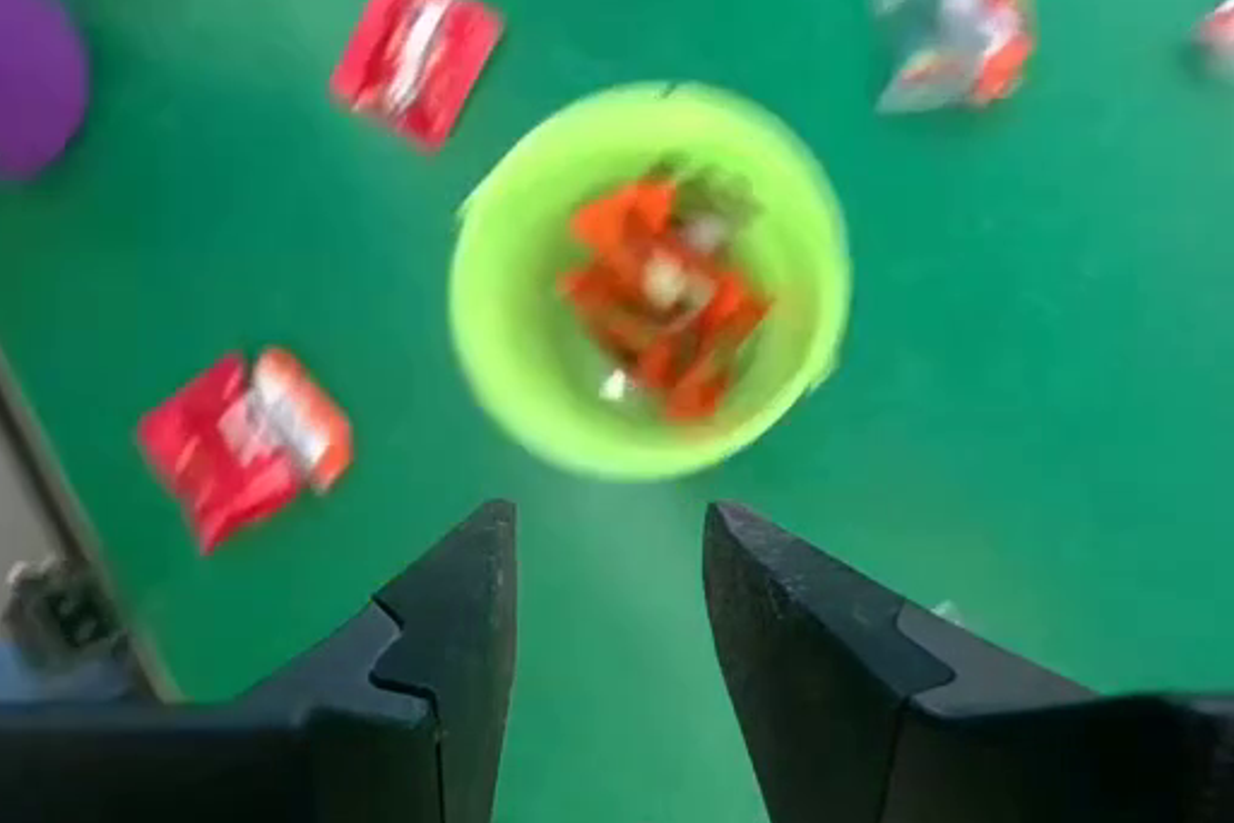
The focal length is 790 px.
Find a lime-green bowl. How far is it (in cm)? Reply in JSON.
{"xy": [530, 359], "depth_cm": 36.1}
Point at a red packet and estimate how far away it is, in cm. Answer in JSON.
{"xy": [424, 39], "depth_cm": 42.5}
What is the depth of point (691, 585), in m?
0.407
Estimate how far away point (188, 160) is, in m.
0.466
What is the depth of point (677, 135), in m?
0.319
